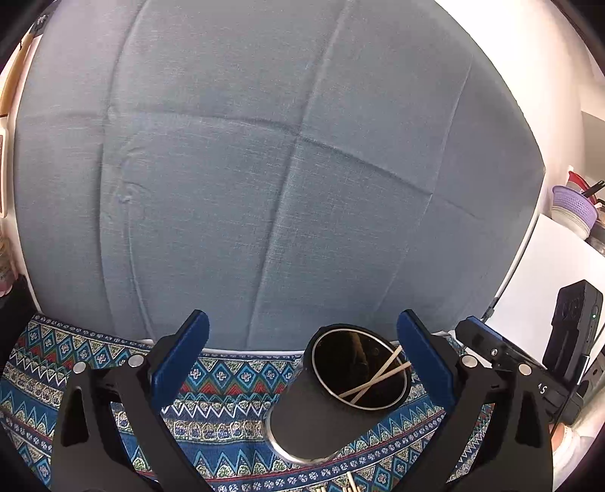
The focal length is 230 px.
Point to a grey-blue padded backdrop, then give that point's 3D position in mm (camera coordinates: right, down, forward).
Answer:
(284, 189), at (-17, -57, 228)

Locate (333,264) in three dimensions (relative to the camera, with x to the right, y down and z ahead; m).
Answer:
(0.041, 0.022, 0.292)

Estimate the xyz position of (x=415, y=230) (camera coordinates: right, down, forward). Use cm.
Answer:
(16.5, -2.3, 31.0)

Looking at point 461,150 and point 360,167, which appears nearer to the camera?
point 360,167

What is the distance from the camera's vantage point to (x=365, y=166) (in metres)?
0.24

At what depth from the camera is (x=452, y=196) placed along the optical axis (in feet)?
1.00

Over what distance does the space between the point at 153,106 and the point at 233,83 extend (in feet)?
0.25

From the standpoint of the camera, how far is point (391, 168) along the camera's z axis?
0.824ft

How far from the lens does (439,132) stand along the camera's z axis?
24.8 centimetres

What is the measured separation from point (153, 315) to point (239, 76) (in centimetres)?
29.7

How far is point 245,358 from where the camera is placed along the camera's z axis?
32.7 centimetres

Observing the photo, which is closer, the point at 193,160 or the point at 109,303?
the point at 193,160

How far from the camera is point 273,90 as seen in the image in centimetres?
17.9

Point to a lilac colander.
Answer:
[575,204]

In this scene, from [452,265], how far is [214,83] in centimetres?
47.5

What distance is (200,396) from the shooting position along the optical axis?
24.1 centimetres

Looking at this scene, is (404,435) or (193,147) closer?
(193,147)

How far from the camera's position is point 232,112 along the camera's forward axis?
0.587 ft

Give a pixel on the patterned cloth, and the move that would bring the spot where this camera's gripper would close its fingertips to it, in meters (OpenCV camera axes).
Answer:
[227, 382], offset (-0.105, 0.158, 0.149)

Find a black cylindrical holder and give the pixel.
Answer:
(314, 420)

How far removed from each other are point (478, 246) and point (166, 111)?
0.57 metres
